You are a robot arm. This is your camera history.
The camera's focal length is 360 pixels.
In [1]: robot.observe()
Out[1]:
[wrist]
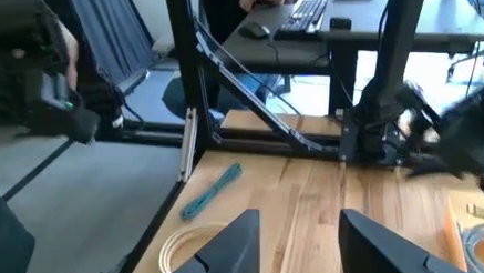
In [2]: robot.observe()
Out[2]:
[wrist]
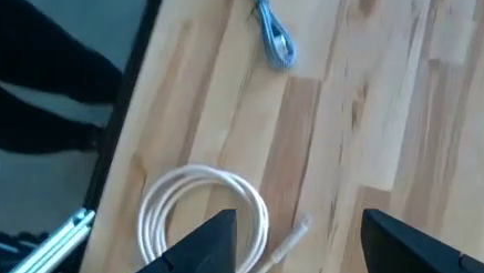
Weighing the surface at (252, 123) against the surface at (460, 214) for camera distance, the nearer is the surface at (460, 214).
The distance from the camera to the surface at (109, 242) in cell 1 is 1.79m.
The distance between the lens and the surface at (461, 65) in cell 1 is 3.14m.
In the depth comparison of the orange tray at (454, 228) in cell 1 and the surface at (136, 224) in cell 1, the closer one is the orange tray at (454, 228) in cell 1.
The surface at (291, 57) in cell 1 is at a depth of 1.08m.
